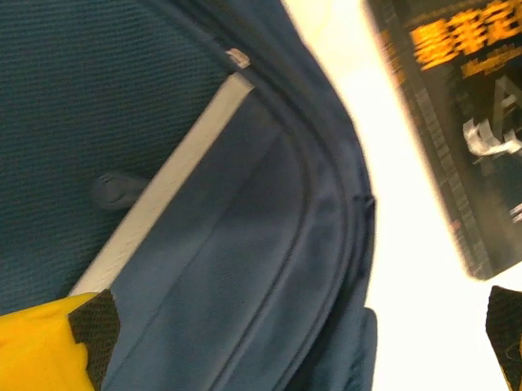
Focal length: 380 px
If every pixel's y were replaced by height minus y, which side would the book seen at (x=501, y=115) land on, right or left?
Right.
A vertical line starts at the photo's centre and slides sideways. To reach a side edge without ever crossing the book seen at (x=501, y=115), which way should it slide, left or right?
Left.
